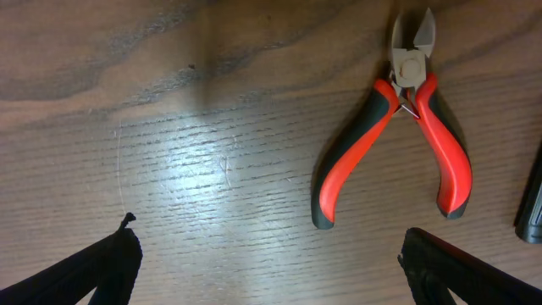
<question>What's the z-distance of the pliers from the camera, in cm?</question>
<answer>11.7 cm</answer>
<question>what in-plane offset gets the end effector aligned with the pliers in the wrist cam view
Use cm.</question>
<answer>5.7 cm right and 4.6 cm up</answer>
